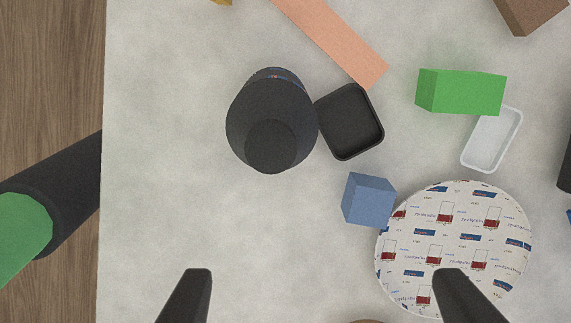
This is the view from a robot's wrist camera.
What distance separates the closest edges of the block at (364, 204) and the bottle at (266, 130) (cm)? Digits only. 7.7
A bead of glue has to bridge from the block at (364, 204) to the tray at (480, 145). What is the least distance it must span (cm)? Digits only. 7.5
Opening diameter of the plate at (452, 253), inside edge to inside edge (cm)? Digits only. 16.8
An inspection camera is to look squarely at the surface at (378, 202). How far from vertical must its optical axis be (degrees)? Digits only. 0
